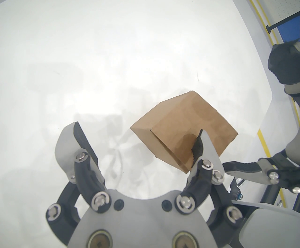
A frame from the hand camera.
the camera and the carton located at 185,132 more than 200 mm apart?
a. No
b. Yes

a

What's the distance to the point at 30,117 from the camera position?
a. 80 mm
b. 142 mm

b

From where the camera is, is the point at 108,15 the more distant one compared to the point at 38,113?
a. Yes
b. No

a

